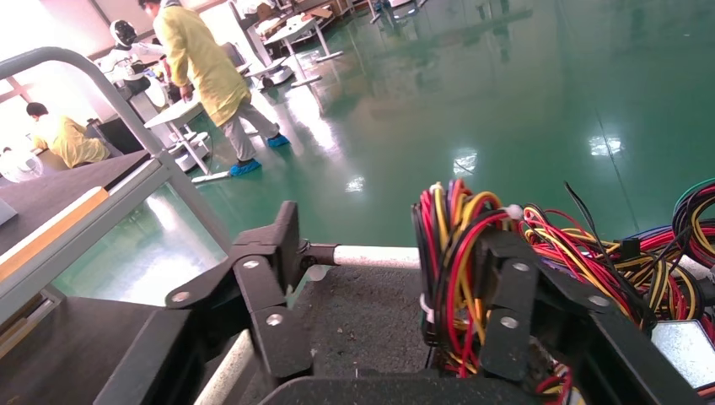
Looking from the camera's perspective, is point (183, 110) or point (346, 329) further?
point (183, 110)

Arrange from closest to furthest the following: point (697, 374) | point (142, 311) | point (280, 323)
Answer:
point (280, 323) → point (697, 374) → point (142, 311)

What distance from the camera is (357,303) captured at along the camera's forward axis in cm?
53.2

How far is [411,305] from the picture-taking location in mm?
496

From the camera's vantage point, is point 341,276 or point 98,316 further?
point 98,316

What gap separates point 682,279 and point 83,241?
2.624 ft

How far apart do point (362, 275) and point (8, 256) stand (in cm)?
54.6

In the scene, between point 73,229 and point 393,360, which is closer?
point 393,360

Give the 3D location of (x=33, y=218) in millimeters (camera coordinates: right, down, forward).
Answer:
(-656, 22, 734)

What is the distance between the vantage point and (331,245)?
581 mm

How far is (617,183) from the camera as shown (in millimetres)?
1730

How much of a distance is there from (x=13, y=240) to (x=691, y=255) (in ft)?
3.12

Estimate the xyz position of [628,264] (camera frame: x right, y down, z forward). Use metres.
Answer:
(0.215, 0.046, 0.289)

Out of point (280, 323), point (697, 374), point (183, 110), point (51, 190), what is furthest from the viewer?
point (183, 110)

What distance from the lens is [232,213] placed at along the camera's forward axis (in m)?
3.04

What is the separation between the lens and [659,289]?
0.878ft

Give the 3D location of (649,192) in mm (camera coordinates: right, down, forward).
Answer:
(1300, -64, 1621)

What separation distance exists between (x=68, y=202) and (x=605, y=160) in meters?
2.19

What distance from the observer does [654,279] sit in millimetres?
271

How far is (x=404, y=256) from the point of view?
1.737 ft

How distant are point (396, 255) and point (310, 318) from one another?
158 mm

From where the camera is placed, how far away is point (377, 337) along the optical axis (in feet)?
1.57

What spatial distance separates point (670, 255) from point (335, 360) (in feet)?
1.22
